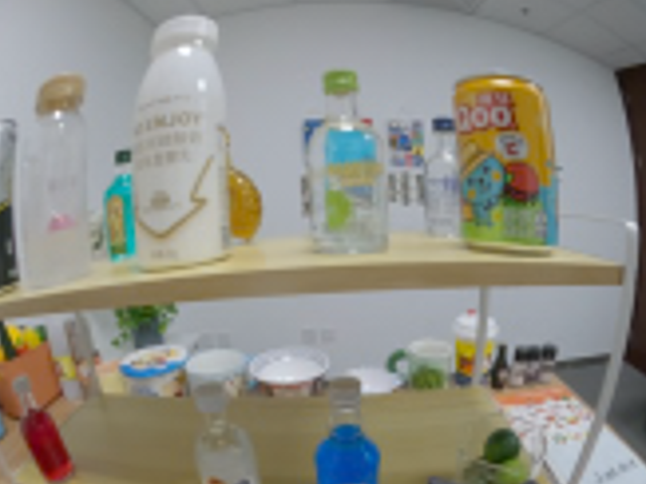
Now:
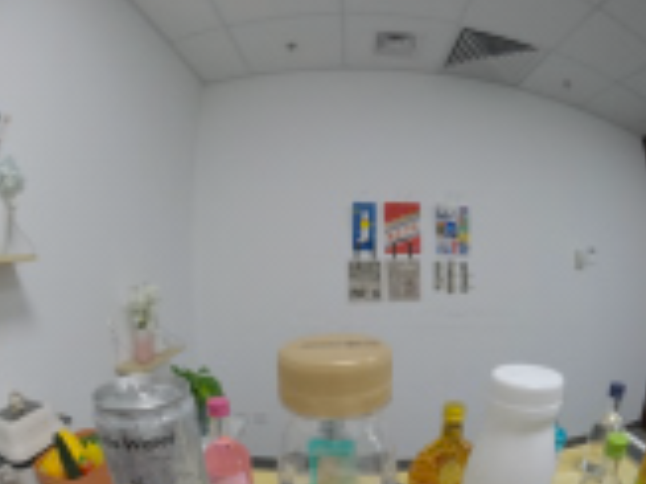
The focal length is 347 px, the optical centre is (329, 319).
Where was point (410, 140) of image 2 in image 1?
[360, 62]
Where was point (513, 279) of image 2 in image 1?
hidden
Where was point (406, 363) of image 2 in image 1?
hidden
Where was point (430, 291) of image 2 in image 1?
[384, 203]
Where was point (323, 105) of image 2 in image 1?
[273, 36]
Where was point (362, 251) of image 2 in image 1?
hidden
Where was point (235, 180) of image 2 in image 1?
hidden
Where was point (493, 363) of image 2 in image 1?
hidden
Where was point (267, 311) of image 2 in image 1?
hidden
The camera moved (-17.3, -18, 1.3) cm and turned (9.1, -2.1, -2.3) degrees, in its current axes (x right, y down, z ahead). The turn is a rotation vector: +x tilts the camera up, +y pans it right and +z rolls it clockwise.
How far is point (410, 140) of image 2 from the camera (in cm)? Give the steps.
In image 1: (360, 62)
Lens distortion: too large to triangulate
Depth by eye ≈ 182.6 cm
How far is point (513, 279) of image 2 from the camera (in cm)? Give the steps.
In image 1: hidden, so can't triangulate
Depth by eye ≈ 190.4 cm
